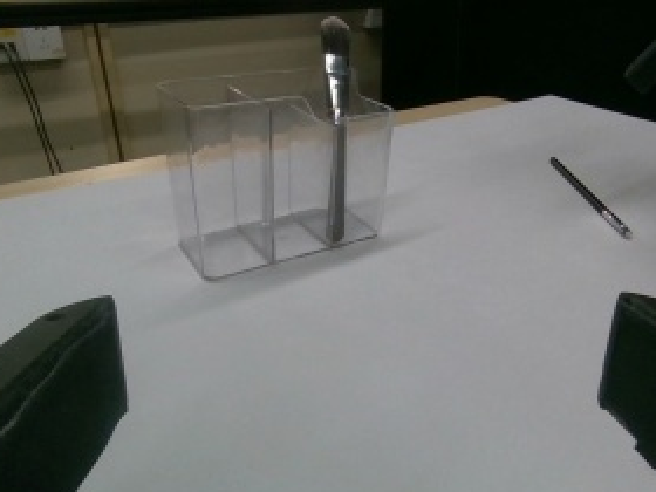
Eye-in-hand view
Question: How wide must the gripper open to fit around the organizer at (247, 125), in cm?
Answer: Looks like 12.8 cm.

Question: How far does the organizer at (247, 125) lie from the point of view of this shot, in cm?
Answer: Somewhere near 25.9 cm.

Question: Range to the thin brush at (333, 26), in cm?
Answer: That's 32.1 cm.

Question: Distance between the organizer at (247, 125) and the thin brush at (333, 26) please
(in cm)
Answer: Straight line: 11.3 cm.

